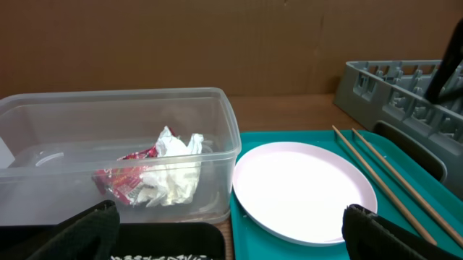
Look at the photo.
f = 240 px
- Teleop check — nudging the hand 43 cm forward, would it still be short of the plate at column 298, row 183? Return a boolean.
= False
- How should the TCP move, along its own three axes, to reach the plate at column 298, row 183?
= Right by 9.5 cm / down by 14.3 cm / forward by 19.7 cm
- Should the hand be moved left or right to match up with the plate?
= right
